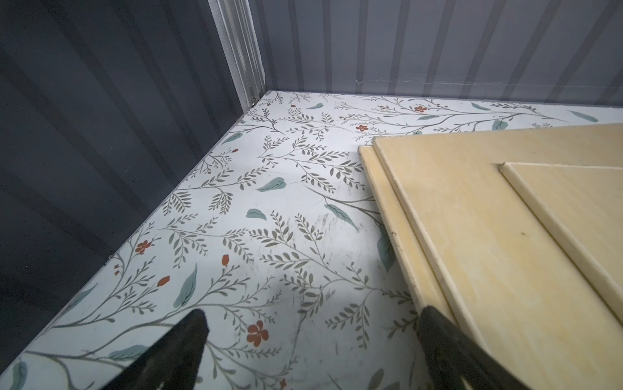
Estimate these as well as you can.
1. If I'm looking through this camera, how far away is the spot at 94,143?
0.228 meters
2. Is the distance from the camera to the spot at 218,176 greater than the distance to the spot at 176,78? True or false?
false
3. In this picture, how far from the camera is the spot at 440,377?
0.082 meters
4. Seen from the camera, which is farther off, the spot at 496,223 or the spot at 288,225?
the spot at 288,225
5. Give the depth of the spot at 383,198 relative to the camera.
0.169 meters
